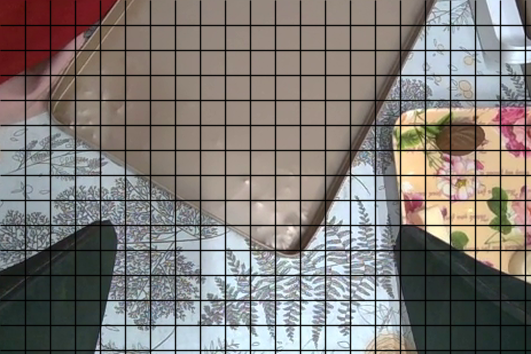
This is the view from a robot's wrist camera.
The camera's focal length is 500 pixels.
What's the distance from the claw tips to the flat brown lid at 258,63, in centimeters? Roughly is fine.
25

